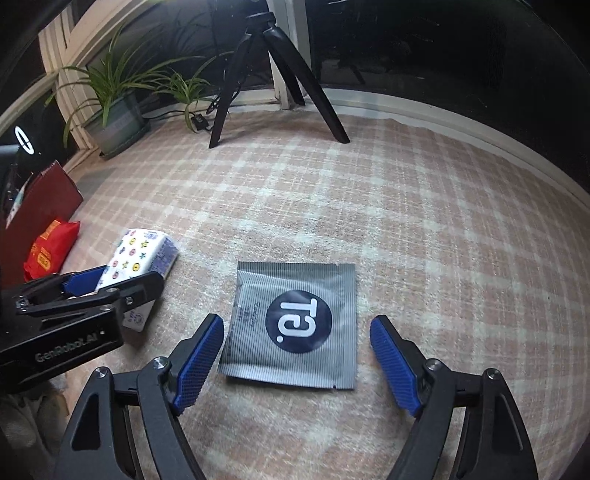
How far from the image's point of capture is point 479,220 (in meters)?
0.16

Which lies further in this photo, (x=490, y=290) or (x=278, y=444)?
(x=490, y=290)

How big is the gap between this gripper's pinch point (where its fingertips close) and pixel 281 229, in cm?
7.0

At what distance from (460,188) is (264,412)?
0.830 ft

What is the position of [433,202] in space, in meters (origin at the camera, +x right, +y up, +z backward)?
(0.122, 0.048, -0.172)

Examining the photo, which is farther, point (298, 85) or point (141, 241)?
point (298, 85)

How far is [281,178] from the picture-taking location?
8.07 inches

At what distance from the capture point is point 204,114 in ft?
1.16

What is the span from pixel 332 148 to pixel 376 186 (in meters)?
0.08

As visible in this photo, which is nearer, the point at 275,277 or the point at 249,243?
the point at 275,277

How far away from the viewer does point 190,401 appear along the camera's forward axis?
0.215 ft

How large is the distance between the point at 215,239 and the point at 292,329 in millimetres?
97

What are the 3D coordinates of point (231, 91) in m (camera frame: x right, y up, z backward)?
(-0.074, 0.189, -0.204)

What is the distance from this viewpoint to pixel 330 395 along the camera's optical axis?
0.342 ft

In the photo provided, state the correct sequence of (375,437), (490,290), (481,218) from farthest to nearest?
(481,218), (490,290), (375,437)

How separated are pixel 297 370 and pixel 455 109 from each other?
1.370 ft

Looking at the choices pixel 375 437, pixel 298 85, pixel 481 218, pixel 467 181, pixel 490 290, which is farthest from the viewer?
pixel 298 85

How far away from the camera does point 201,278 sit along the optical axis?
153mm

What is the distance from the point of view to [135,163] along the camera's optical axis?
0.956 feet

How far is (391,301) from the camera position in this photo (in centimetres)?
13.0

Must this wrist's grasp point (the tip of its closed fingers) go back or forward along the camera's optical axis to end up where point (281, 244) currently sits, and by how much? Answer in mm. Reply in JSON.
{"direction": "forward", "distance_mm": 33}

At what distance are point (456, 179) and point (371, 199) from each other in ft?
0.37

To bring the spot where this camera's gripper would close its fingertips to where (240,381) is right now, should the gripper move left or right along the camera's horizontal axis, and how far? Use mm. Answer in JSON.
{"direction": "left", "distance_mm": 32}

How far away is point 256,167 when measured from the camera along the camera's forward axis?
0.726 feet

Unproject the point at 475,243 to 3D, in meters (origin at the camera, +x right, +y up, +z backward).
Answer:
(0.147, 0.011, -0.145)

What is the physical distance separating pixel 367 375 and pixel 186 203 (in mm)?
210

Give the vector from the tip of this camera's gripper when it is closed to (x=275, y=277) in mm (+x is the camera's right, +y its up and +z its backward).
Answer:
(-13, 23, -9)
